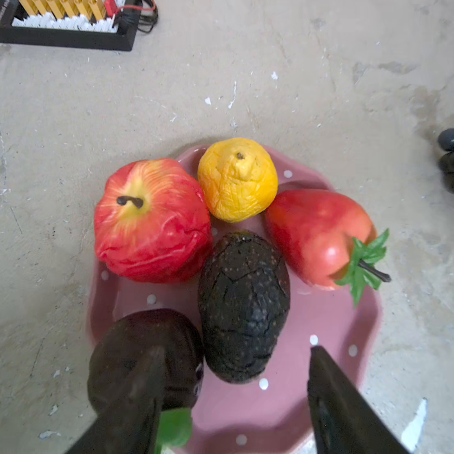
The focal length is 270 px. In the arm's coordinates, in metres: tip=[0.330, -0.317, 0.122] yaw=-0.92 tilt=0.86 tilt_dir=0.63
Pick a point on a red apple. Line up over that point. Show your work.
Red apple: pixel (151, 221)
Spot straight below the gripper: (233, 352)
Error right in the image ≈ -0.044 m
Error up in the image ≈ 0.058 m
Image right, in the arm's axes = (cos(yaw), sin(yaw)) = (cos(-0.92), sin(-0.92)) = (0.606, -0.796)
Image up, in the arm's axes = (-sin(yaw), cos(yaw)) = (0.796, 0.606)
Move = error right · image right + error up · image up = -0.044 · (0.606, -0.796) + 0.058 · (0.796, 0.606) = (0.020, 0.070) m
Goal = tip + move = (0.330, -0.317) + (0.020, 0.070) = (0.350, -0.247) m
Length of the move = √(0.020² + 0.070²) = 0.073 m
Lined up already (within 0.02 m)? 0.073 ≥ 0.02, so no
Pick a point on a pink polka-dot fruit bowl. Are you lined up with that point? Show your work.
Pink polka-dot fruit bowl: pixel (324, 314)
Spot straight below the gripper: (233, 352)
Error right in the image ≈ 0.065 m
Error up in the image ≈ 0.020 m
Image right, in the arm's axes = (cos(yaw), sin(yaw)) = (cos(-0.92), sin(-0.92)) = (0.606, -0.796)
Image up, in the arm's axes = (-sin(yaw), cos(yaw)) = (0.796, 0.606)
Move = error right · image right + error up · image up = 0.065 · (0.606, -0.796) + 0.020 · (0.796, 0.606) = (0.055, -0.040) m
Goal = tip + move = (0.330, -0.317) + (0.055, -0.040) = (0.385, -0.357) m
Length of the move = √(0.055² + (-0.040)²) = 0.068 m
Lined up (within 0.02 m)? 0.068 ≥ 0.02, so no
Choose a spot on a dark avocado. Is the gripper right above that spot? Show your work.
Dark avocado: pixel (242, 305)
Spot straight below the gripper: (233, 352)
Error right in the image ≈ 0.004 m
Error up in the image ≈ 0.021 m
Image right, in the arm's axes = (cos(yaw), sin(yaw)) = (cos(-0.92), sin(-0.92)) = (0.606, -0.796)
Image up, in the arm's axes = (-sin(yaw), cos(yaw)) = (0.796, 0.606)
Move = error right · image right + error up · image up = 0.004 · (0.606, -0.796) + 0.021 · (0.796, 0.606) = (0.019, 0.010) m
Goal = tip + move = (0.330, -0.317) + (0.019, 0.010) = (0.349, -0.307) m
Length of the move = √(0.019² + 0.010²) = 0.021 m
Lined up (within 0.02 m)? 0.021 ≥ 0.02, so no
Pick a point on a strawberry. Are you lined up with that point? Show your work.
Strawberry: pixel (317, 238)
Spot straight below the gripper: (233, 352)
Error right in the image ≈ 0.048 m
Error up in the image ≈ 0.056 m
Image right, in the arm's axes = (cos(yaw), sin(yaw)) = (cos(-0.92), sin(-0.92)) = (0.606, -0.796)
Image up, in the arm's axes = (-sin(yaw), cos(yaw)) = (0.796, 0.606)
Move = error right · image right + error up · image up = 0.048 · (0.606, -0.796) + 0.056 · (0.796, 0.606) = (0.074, -0.004) m
Goal = tip + move = (0.330, -0.317) + (0.074, -0.004) = (0.404, -0.321) m
Length of the move = √(0.074² + (-0.004)²) = 0.074 m
Lined up (within 0.02 m)? 0.074 ≥ 0.02, so no
